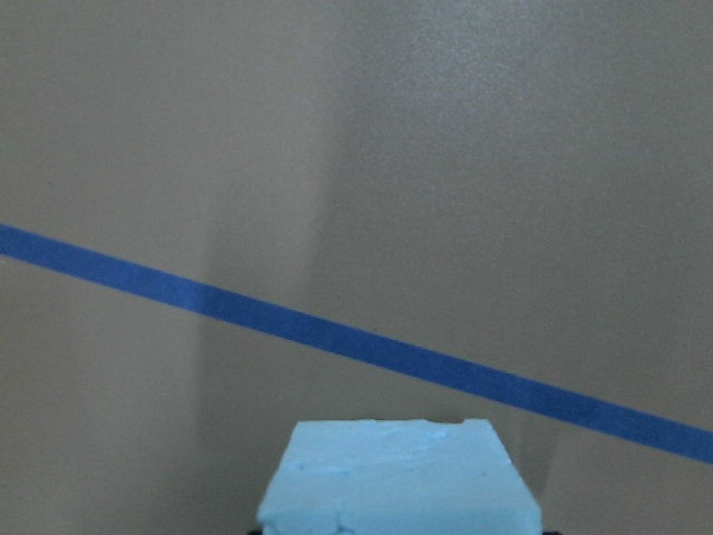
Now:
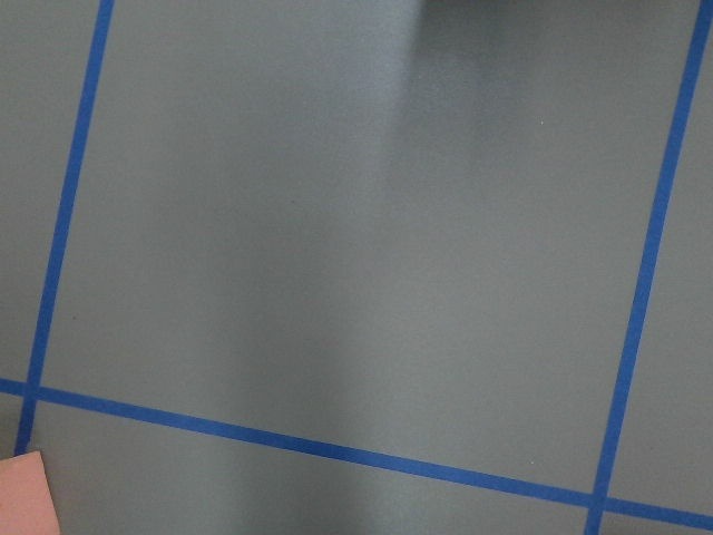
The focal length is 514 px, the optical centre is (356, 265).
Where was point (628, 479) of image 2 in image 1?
out of view
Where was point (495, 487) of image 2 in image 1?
out of view
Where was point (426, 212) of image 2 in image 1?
out of view
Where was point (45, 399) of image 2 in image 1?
out of view
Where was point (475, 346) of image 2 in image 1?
out of view
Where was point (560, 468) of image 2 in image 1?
out of view
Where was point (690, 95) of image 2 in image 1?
out of view
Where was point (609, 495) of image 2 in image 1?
out of view
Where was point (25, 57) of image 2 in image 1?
out of view
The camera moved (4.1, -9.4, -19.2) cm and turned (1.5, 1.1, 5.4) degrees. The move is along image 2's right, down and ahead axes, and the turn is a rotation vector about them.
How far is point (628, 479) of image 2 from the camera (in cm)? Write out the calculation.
In image 1: out of view, so can't triangulate
Depth ≈ 35.2 cm
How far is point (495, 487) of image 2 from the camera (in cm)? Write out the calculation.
In image 1: out of view, so can't triangulate
Depth ≈ 35.5 cm
